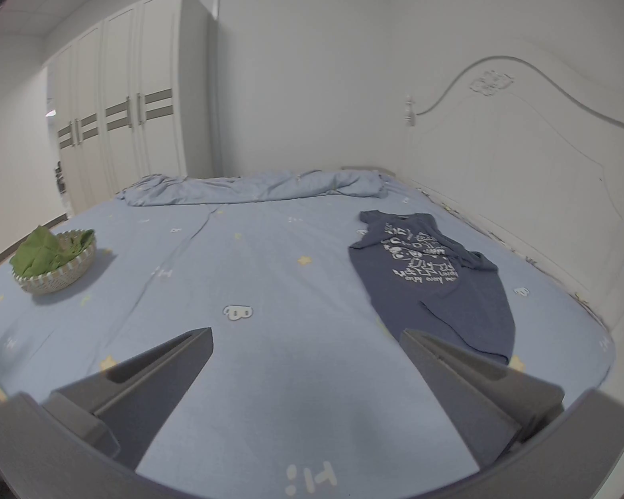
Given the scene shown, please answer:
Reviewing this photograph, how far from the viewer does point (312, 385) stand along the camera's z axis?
227mm

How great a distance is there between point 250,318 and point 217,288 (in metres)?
0.11

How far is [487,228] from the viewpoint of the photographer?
0.61 meters

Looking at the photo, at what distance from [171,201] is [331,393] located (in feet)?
3.25

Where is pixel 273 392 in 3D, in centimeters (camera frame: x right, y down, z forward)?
(-4.4, 17.0, 21.7)

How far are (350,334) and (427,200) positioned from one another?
855 millimetres

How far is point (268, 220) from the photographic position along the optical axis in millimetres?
673

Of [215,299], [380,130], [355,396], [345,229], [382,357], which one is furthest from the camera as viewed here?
[380,130]

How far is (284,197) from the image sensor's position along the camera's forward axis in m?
0.89

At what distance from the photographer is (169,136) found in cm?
113.1

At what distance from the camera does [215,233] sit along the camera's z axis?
1.902 feet

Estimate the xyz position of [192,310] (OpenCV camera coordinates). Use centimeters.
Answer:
(-20.5, 10.9, 31.9)

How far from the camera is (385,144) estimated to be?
171.7 cm

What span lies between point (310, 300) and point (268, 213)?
458mm

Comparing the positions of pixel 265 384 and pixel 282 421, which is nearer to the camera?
pixel 282 421

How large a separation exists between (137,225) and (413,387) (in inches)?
36.08

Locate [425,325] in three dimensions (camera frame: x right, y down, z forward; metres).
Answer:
(0.176, 0.119, 0.291)

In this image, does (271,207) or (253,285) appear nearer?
(253,285)

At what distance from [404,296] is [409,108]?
1.32 m

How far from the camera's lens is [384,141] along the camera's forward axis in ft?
5.59

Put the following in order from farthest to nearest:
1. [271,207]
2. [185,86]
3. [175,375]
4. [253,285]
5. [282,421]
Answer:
1. [185,86]
2. [271,207]
3. [253,285]
4. [282,421]
5. [175,375]

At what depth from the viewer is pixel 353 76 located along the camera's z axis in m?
1.39

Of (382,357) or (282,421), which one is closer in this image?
(282,421)
